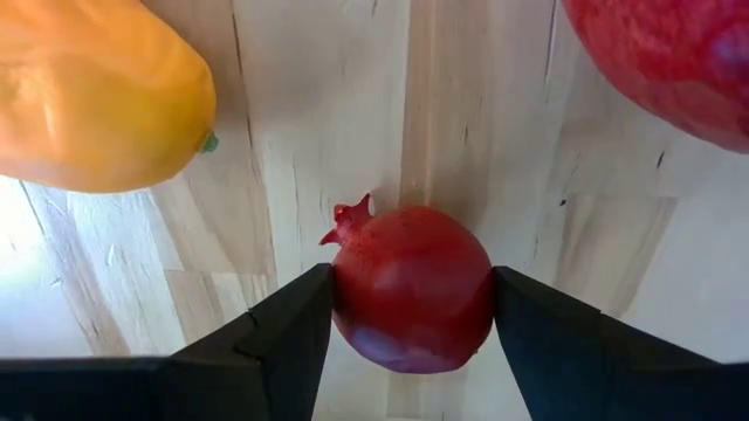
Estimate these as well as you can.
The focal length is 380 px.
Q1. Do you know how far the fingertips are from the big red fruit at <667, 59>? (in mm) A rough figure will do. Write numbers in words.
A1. seventy-seven millimetres

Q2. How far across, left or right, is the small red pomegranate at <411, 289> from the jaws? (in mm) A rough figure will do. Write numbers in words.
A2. left two millimetres

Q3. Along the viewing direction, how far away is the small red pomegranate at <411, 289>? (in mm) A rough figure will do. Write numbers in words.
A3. ninety-three millimetres

